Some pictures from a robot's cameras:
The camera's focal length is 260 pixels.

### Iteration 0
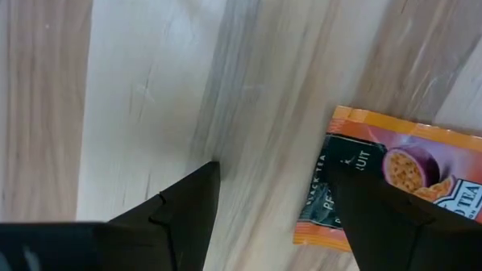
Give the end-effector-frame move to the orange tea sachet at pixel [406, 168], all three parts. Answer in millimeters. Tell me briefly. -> 50 millimetres right, 6 millimetres up and 6 millimetres back, gripper frame.

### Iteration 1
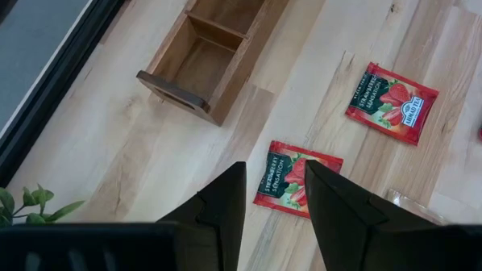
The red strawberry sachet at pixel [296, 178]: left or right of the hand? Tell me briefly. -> Right, no doubt.

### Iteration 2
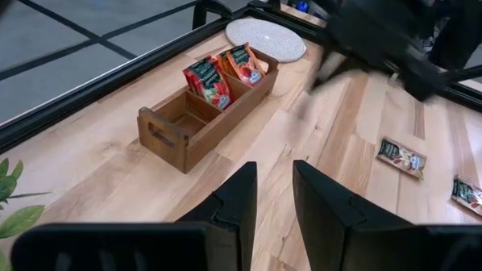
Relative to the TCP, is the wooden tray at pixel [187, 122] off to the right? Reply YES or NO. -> NO
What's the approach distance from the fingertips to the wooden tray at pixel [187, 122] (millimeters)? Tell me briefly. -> The wooden tray at pixel [187, 122]: 263 millimetres.
